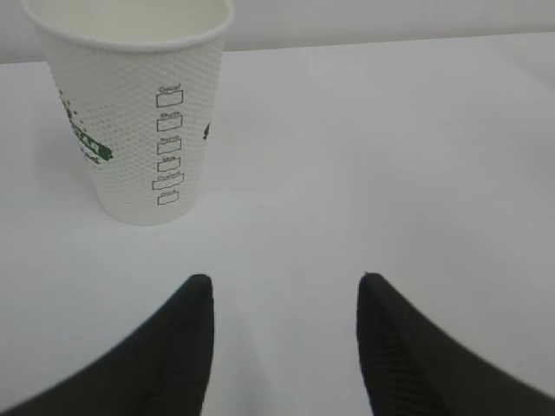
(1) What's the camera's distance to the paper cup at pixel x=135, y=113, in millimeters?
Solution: 180
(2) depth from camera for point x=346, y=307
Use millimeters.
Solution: 221
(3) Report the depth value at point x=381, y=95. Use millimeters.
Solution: 392
